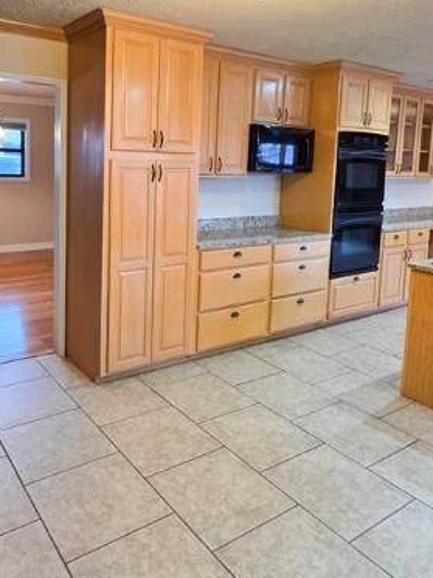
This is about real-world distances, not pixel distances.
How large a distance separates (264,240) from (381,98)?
6.11 feet

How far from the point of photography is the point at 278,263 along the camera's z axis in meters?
4.00

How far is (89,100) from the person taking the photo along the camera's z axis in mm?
2894

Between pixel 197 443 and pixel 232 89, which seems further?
pixel 232 89

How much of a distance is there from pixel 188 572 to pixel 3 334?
2749 mm

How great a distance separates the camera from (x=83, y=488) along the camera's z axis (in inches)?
91.7

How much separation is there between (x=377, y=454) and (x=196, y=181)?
1.95 m

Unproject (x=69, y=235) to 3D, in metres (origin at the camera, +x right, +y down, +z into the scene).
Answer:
(-1.10, -0.42, 3.43)

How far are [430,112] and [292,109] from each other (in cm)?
229

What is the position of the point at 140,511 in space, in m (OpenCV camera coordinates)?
(-0.34, 0.91, 2.22)

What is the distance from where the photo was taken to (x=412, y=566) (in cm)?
210

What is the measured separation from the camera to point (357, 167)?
14.3 ft

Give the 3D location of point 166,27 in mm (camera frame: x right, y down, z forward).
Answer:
(-319, -1694, 2821)

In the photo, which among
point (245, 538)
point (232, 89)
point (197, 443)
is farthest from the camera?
point (232, 89)

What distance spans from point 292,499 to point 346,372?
60.2 inches

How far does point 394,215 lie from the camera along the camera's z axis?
5.78 m

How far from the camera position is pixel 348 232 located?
14.7 ft

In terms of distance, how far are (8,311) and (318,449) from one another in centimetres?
319

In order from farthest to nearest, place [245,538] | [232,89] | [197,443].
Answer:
[232,89] → [197,443] → [245,538]

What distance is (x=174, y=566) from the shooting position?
1.98m

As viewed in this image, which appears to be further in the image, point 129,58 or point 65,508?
point 129,58

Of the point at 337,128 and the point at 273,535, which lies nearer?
the point at 273,535

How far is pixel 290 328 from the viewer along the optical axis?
4.30m
